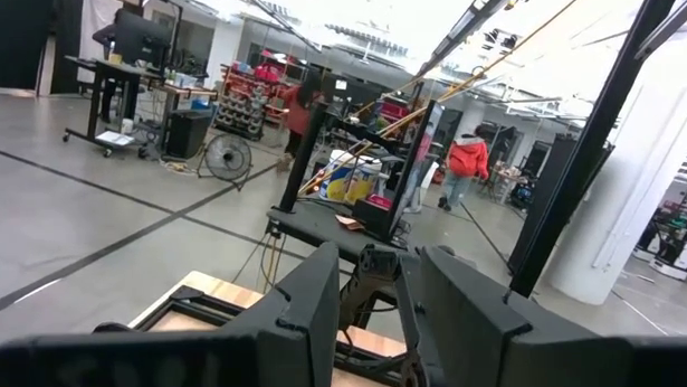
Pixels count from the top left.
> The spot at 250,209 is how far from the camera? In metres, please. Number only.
3.67
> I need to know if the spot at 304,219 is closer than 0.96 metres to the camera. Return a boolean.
False
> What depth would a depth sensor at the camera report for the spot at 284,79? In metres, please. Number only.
5.55
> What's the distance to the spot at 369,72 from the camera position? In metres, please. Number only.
5.47
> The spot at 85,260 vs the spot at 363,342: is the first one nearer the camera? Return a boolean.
False
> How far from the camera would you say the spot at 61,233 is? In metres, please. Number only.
2.38
